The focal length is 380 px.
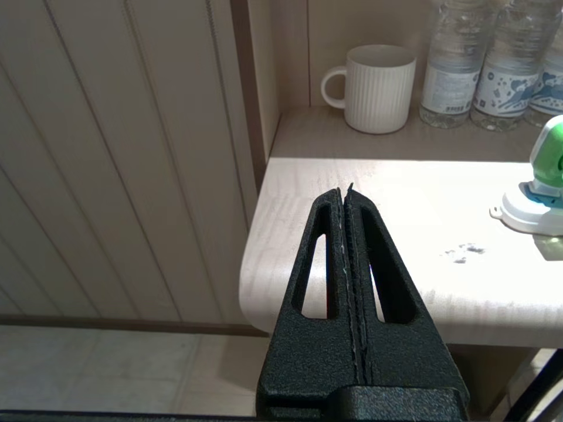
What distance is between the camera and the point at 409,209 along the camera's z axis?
1.341ft

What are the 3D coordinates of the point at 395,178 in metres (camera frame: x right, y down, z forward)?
(0.140, -0.040, 0.458)

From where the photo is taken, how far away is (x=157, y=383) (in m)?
1.009

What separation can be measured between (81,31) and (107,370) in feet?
2.849

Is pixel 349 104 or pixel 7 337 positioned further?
pixel 7 337

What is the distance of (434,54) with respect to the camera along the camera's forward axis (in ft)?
1.675

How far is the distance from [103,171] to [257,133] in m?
0.362

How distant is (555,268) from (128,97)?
59.4 centimetres

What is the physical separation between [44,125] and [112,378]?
27.64 inches

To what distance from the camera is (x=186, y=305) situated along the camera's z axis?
3.249 ft

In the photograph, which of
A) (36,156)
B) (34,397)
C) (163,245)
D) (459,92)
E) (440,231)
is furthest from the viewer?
(34,397)

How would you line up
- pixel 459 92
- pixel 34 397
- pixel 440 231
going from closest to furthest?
pixel 440 231
pixel 459 92
pixel 34 397

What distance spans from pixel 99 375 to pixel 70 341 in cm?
15.9

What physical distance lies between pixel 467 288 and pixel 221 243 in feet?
1.795

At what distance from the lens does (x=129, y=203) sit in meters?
0.757

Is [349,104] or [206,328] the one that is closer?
[349,104]

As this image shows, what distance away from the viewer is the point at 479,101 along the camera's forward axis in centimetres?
53.4

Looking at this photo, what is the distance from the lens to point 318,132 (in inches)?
22.23

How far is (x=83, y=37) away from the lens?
53.4cm

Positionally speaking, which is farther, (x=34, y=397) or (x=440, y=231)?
(x=34, y=397)

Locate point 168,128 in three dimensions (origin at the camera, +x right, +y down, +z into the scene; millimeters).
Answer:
(-180, -133, 626)

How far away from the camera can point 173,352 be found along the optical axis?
1064mm

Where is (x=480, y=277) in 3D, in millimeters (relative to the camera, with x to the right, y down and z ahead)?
(184, 62, 339)
